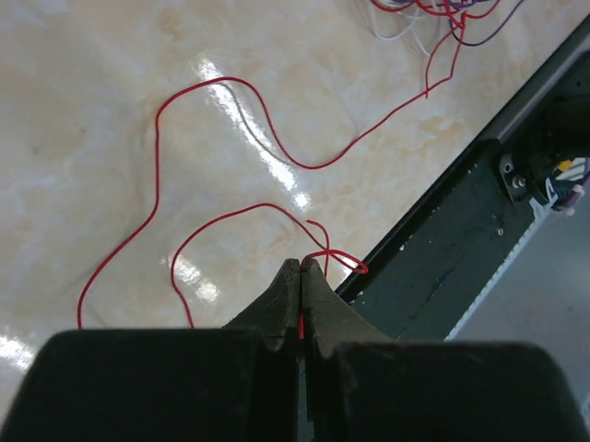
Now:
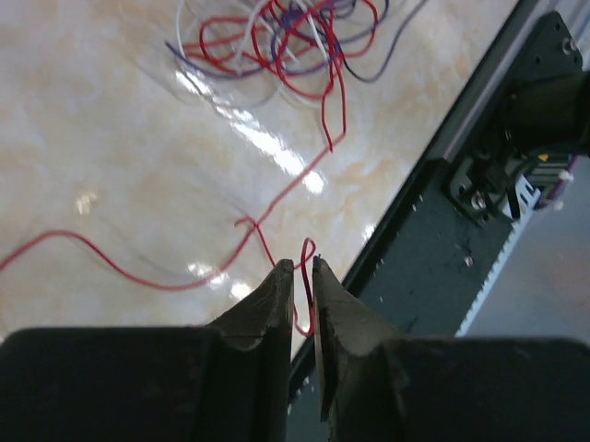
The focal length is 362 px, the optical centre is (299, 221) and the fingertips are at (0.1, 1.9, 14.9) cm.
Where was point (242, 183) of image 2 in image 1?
[358, 99]
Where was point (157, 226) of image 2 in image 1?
[292, 107]
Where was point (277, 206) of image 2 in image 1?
[376, 129]
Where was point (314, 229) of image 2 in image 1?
[398, 159]
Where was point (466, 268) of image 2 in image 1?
[496, 237]
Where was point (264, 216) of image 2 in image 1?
[365, 133]
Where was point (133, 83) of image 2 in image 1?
out of view
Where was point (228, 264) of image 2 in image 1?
[332, 162]
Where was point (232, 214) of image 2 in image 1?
[346, 121]
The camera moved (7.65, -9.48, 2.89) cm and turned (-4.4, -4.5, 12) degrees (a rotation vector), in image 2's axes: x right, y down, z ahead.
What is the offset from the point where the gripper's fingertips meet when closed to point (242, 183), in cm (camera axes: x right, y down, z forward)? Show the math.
Match in image 1: (358, 99)
Lens distortion: small
With the camera's turn undone = (358, 99) rotated by (4.4, 4.5, -12) degrees = (359, 52)
Disparity in y = 52 − 183 = -131 px
Pixels from centre = 52 − 221 = -169 px
Depth = (focal length × move down − pixels from centre × move ahead) ÷ disparity = (362 × (-9.48) − (-169) × 2.89) ÷ (-131) = (-3431.76 − (-488.41)) ÷ (-131) = -2943.35 ÷ (-131) = 22.5 cm
Right of the camera = (x − centre x) × depth ÷ focal length = (242 − 299) × 22.5 ÷ 362 = -3.5 cm
Down from the camera = (y − centre y) × depth ÷ focal length = (183 − 221) × 22.5 ÷ 362 = -2.4 cm
From the fingertips = (right, down, depth) − fingertips = (-3.5, -2.4, 22.5) − (0.1, 1.9, 14.9) = (-3.6, -4.3, 7.6) cm
Is that point where the fingertips would close? no
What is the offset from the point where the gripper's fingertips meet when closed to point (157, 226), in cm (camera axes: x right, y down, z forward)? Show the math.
Match in image 1: (292, 107)
Lens distortion: small
With the camera's turn undone = (292, 107) rotated by (4.4, 4.5, -12) degrees = (293, 77)
Disparity in y = 77 − 226 = -149 px
Pixels from centre = 77 − 221 = -144 px
Depth = (focal length × move down − pixels from centre × move ahead) ÷ disparity = (362 × (-9.48) − (-144) × 2.89) ÷ (-149) = (-3431.76 − (-416.16)) ÷ (-149) = -3015.6 ÷ (-149) = 20.2 cm
Right of the camera = (x − centre x) × depth ÷ focal length = (157 − 299) × 20.2 ÷ 362 = -7.9 cm
Down from the camera = (y − centre y) × depth ÷ focal length = (226 − 221) × 20.2 ÷ 362 = 0.3 cm
From the fingertips = (right, down, depth) − fingertips = (-7.9, 0.3, 20.2) − (0.1, 1.9, 14.9) = (-8.0, -1.6, 5.3) cm
Is that point where the fingertips would close? no
